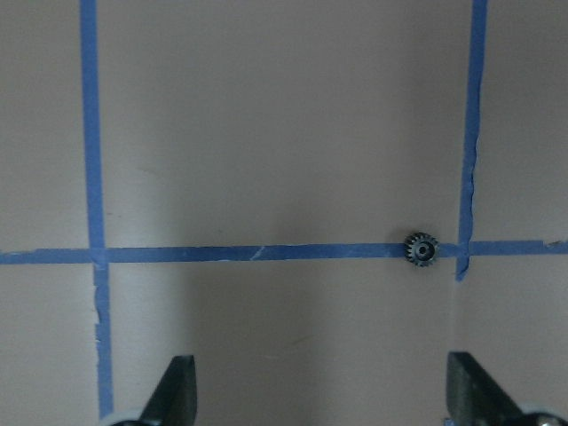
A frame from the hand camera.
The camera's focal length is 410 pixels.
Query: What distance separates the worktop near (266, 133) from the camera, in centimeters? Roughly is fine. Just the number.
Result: 27
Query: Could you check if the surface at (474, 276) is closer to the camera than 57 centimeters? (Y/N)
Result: Y
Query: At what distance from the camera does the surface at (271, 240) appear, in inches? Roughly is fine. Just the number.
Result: 11
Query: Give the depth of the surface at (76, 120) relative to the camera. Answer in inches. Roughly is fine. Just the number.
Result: 10
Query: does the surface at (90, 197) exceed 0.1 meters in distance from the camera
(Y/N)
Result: Y
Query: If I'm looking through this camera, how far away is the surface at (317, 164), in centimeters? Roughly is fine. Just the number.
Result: 27
